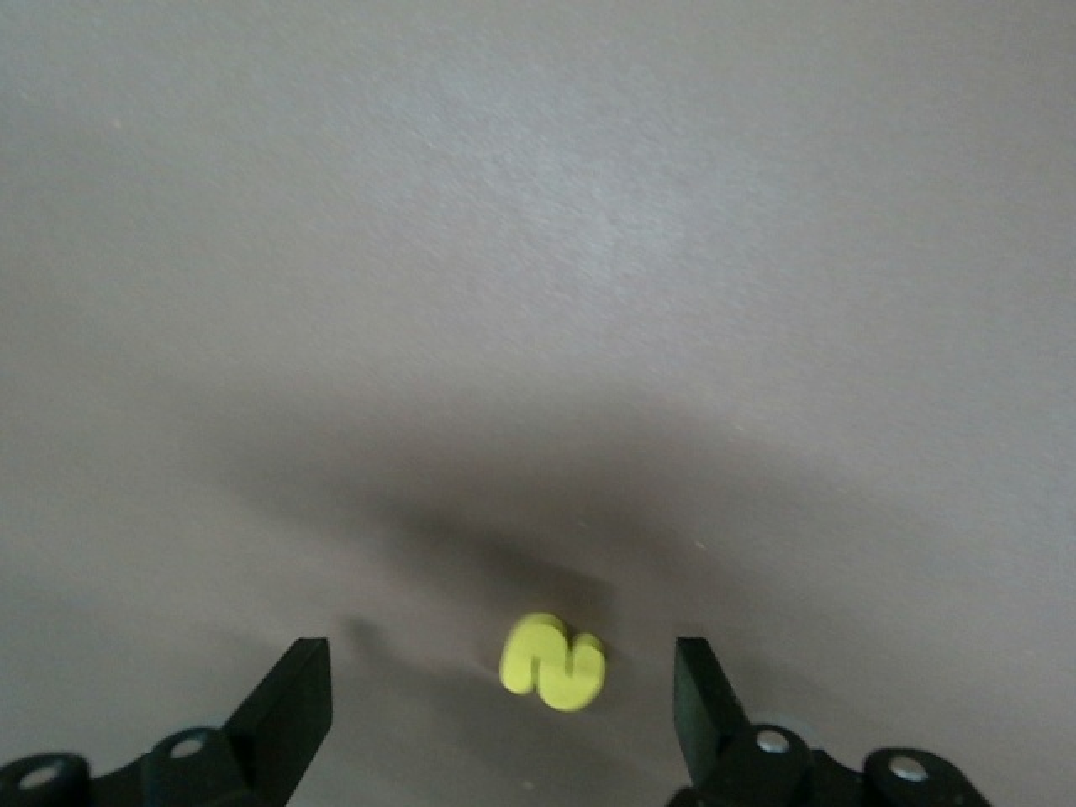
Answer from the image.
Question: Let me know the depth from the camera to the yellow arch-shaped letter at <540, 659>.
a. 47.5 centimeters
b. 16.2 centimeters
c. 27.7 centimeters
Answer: b. 16.2 centimeters

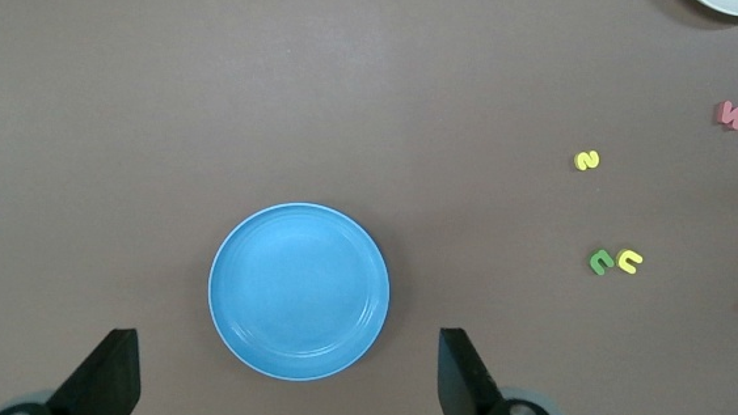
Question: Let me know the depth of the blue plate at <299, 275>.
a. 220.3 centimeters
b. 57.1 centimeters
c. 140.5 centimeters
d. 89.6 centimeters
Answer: b. 57.1 centimeters

